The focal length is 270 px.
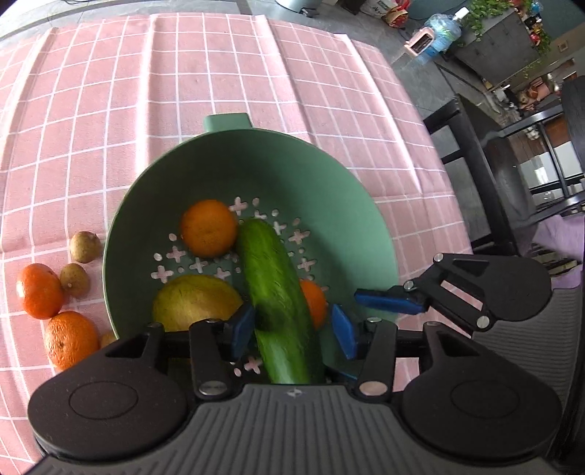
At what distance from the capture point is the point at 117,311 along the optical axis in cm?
11.7

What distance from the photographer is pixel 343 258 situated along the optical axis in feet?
0.767

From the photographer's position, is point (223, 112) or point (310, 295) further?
point (223, 112)

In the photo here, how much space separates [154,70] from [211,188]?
0.182 metres

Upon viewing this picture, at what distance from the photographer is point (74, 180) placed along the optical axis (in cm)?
17.7

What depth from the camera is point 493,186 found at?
1.543 feet

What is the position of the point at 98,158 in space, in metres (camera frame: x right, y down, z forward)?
(-0.176, -0.077, 0.190)

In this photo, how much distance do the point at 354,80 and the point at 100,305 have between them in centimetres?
43.4

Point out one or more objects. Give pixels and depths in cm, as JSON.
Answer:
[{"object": "cucumber", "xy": [282, 292], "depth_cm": 17.0}, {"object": "green colander", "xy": [256, 164], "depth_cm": 19.9}, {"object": "yellow fruit", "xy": [196, 301], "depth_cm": 15.0}, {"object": "pink checked cloth", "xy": [110, 110], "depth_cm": 20.1}]

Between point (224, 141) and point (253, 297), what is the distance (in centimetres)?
10.4

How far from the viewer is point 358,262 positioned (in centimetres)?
22.1

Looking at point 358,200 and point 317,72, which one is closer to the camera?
point 358,200

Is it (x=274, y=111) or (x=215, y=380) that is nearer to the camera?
(x=215, y=380)

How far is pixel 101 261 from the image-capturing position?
177 millimetres

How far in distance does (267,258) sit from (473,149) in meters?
0.575

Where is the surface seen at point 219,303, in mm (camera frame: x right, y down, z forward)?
(-44, 34, 153)

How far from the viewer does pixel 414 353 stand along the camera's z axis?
0.294 ft

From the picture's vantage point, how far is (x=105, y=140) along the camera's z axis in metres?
0.195
